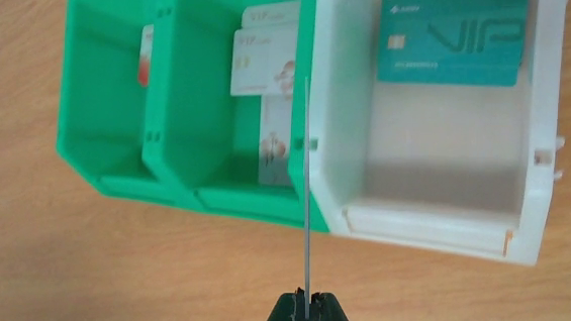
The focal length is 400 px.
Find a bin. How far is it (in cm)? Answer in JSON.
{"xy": [424, 166], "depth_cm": 26.8}
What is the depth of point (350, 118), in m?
0.25
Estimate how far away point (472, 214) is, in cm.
23.2
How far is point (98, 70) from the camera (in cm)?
35.3
